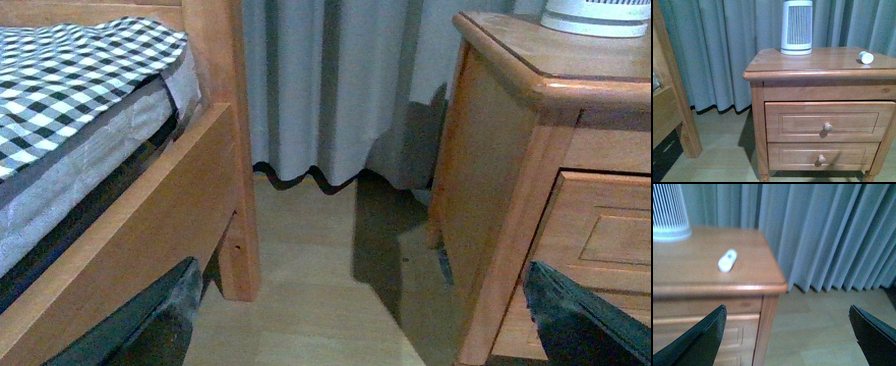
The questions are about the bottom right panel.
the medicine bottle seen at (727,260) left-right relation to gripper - Left.
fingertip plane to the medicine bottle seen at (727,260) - 23 centimeters.
